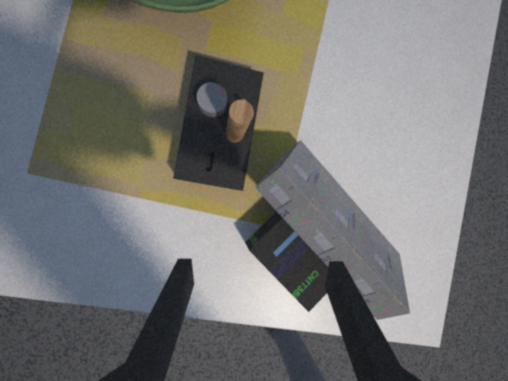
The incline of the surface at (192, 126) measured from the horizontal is 0°.
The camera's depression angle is 81°.
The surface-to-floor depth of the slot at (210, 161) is 0.6cm.
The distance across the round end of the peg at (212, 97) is 2.8cm.
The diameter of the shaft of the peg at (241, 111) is 1.7cm.
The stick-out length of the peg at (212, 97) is 1.3cm.
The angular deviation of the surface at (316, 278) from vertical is 90°.
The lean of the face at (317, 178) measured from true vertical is 42°.
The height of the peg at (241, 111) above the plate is 6.7cm.
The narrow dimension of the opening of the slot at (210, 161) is 0.6cm.
